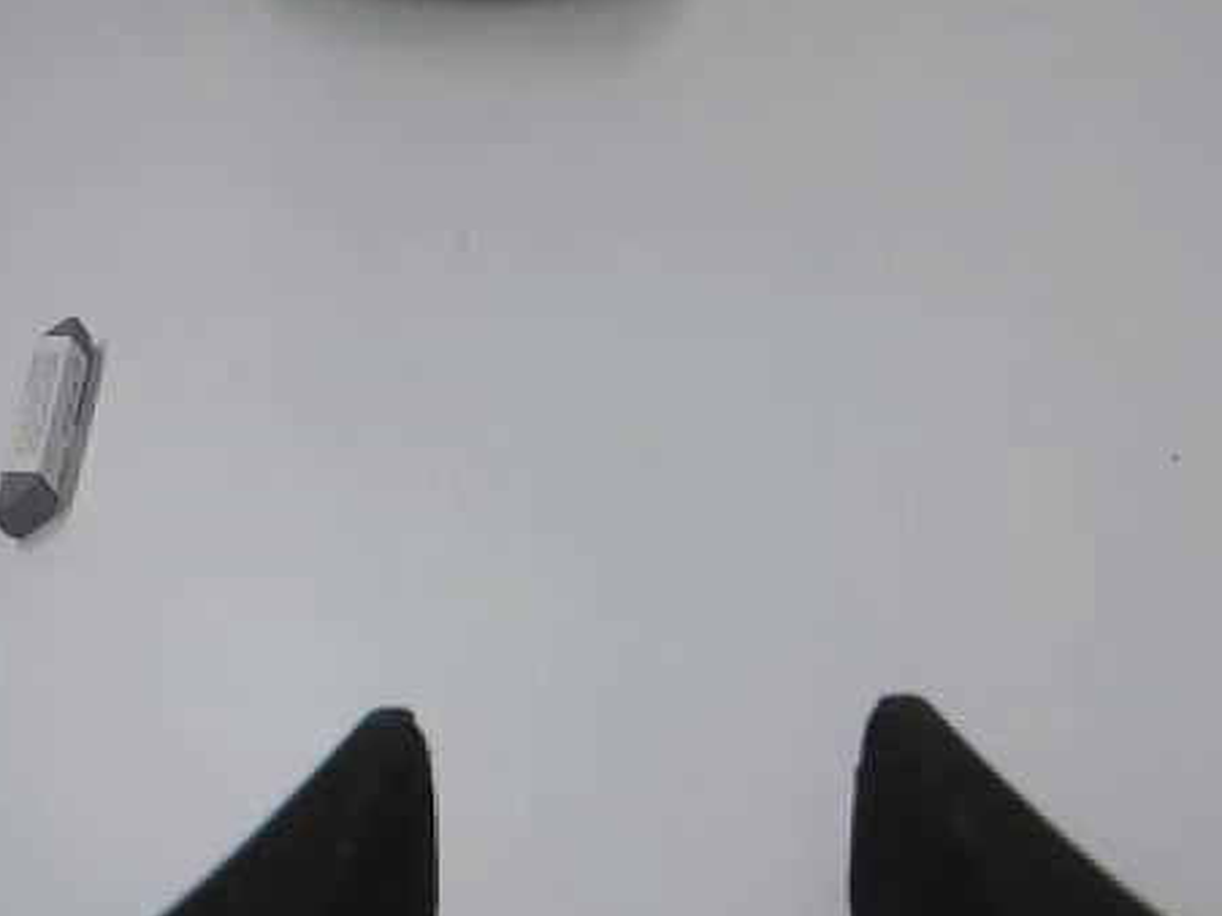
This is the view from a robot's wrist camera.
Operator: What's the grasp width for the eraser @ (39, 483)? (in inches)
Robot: Approx. 0.8 inches.
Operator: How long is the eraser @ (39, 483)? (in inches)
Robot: Approx. 2.5 inches.
